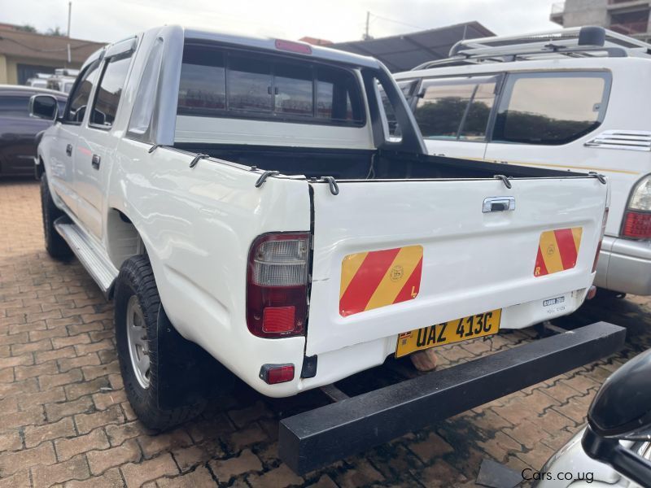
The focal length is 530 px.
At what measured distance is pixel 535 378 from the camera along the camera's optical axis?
7.20 ft

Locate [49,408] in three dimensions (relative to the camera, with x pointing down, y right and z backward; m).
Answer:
(0.86, -1.45, -2.75)

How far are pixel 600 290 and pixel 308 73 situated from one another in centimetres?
315

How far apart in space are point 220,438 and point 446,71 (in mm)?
4373

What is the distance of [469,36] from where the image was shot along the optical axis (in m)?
10.9

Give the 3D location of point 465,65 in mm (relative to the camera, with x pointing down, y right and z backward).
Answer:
(-1908, 1491, -5617)

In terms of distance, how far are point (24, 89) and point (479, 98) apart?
803 cm

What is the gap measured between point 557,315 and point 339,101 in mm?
2032

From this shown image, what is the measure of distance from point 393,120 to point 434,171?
4.80 feet

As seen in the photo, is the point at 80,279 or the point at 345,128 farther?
the point at 80,279

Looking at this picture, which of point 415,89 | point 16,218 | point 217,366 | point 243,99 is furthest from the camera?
point 16,218

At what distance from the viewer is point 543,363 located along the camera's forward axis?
2195 millimetres

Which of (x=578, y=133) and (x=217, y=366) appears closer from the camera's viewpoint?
(x=217, y=366)

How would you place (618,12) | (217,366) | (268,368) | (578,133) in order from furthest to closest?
(618,12)
(578,133)
(217,366)
(268,368)

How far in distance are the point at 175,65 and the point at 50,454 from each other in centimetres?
193

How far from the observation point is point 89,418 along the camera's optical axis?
8.83 feet

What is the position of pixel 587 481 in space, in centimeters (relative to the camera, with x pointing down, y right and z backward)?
(60, 66, -133)

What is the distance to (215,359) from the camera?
2.38 m

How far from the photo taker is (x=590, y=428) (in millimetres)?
1198

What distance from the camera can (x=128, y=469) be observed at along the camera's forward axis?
7.68 ft

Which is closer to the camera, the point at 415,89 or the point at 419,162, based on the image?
the point at 419,162

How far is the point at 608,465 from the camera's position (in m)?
1.21

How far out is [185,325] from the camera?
82.5 inches
